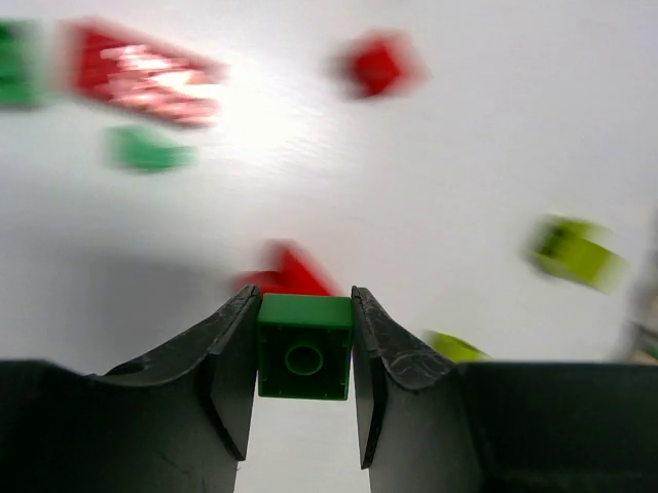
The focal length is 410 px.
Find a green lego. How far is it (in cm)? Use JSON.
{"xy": [304, 331], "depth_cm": 12.4}
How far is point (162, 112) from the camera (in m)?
0.216
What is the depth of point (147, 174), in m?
0.223
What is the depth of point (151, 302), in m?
0.238
